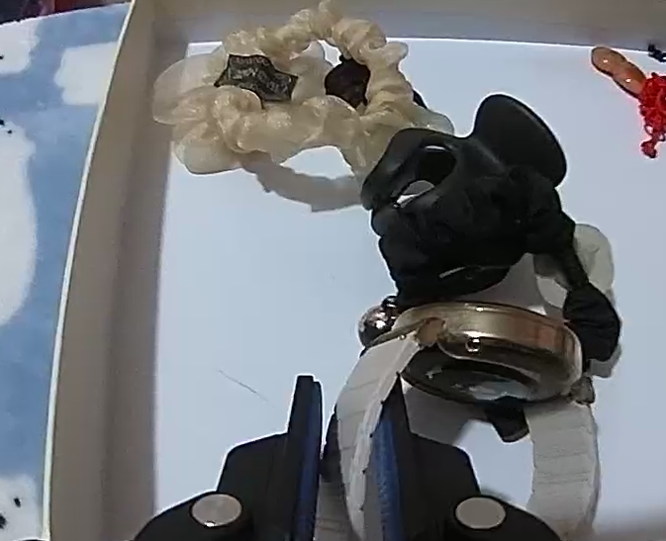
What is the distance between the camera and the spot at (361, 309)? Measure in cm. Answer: 17 centimeters
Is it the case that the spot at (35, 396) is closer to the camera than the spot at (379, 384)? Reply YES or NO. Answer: NO
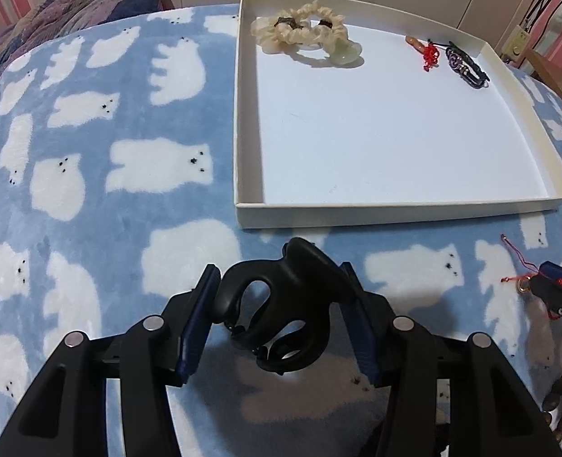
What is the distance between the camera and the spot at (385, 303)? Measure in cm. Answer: 9 centimeters
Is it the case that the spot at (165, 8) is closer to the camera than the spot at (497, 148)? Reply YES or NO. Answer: NO
